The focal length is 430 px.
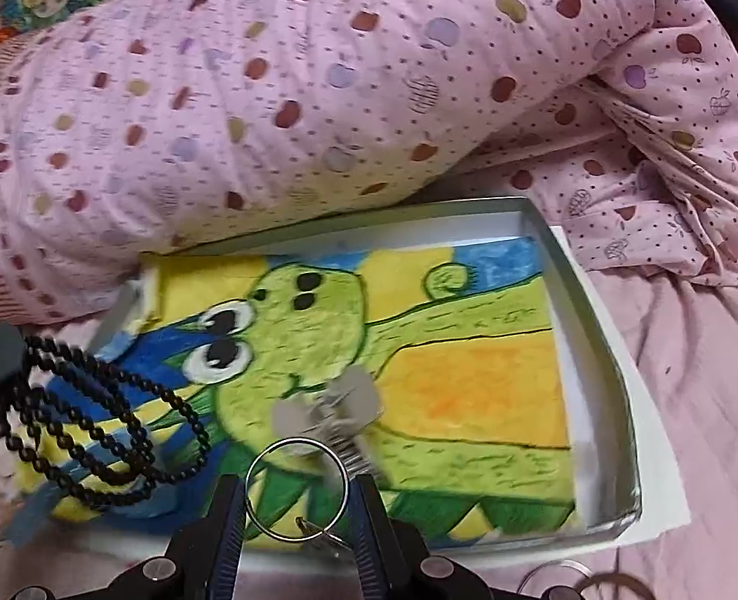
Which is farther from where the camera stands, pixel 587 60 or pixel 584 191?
pixel 584 191

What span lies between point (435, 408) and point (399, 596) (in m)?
0.164

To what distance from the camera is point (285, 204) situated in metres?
0.291

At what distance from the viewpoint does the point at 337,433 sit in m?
0.182

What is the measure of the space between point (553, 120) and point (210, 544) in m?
0.363

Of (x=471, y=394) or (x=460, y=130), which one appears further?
(x=460, y=130)

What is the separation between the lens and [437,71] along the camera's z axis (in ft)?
0.753

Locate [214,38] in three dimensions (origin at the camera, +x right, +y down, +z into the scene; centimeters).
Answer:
(-10.4, -20.5, 27.1)

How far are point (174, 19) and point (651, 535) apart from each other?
47.3 cm

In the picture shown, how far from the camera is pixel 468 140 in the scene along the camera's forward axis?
0.892ft

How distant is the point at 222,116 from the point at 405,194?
14.2 centimetres

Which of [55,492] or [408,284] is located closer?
[55,492]

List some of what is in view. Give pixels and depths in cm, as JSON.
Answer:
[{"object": "quilt", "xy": [339, 92], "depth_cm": 24.1}]

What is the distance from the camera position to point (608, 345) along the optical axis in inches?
7.85

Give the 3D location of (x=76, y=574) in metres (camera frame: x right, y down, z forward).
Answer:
(-0.166, 0.154, 0.168)

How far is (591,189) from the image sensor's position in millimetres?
309

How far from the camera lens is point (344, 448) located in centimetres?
18.4

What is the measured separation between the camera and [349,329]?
28.9 cm
